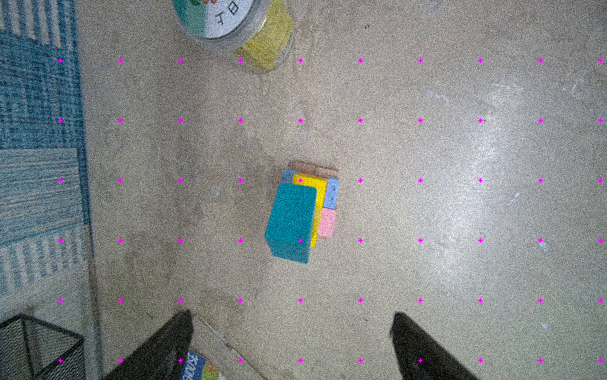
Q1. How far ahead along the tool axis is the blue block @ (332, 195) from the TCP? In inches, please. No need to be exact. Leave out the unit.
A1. 5

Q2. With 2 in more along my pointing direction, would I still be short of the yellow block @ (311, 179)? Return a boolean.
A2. True

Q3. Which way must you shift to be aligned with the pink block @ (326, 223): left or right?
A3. right

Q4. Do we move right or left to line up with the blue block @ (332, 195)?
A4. right

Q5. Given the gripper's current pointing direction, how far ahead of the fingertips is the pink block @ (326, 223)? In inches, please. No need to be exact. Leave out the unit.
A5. 5

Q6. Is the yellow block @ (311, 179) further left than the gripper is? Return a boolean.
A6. False

